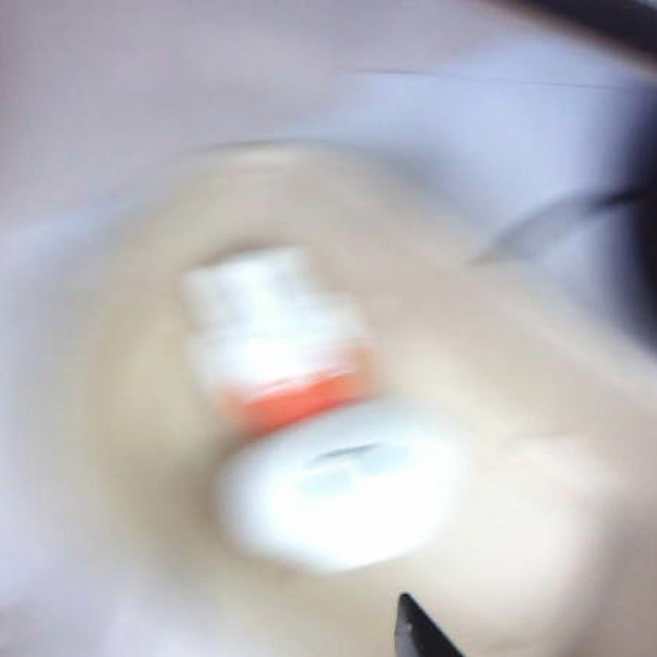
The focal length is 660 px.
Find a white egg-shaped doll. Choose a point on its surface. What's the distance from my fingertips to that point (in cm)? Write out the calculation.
Where the fingertips would meet: at (197, 605), depth ~ 9.6 cm
White egg-shaped doll: at (338, 497), depth ~ 17.5 cm
Ahead = object depth - fingertip depth = 17.5 - 9.6 = 7.9 cm
Right of the fingertips ~ 3.0 cm
Down from the fingertips ~ 0.2 cm
Straight-line distance = sqrt(ahead**2 + right**2 + down**2) = sqrt(7.9**2 + 3.0**2 + 0.2**2) = 8.5 cm
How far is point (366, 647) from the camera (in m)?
0.202
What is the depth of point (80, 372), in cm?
20.3
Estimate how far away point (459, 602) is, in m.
0.204
